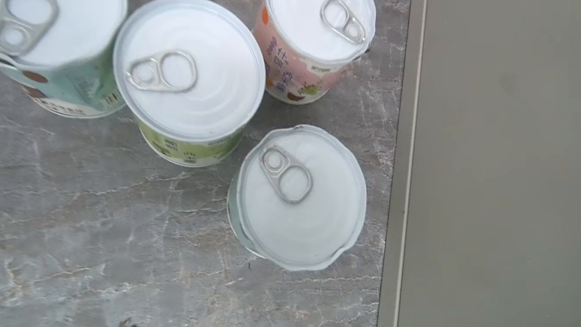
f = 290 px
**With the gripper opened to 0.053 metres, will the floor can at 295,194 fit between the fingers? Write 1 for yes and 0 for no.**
0

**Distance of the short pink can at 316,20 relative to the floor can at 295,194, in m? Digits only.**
0.102

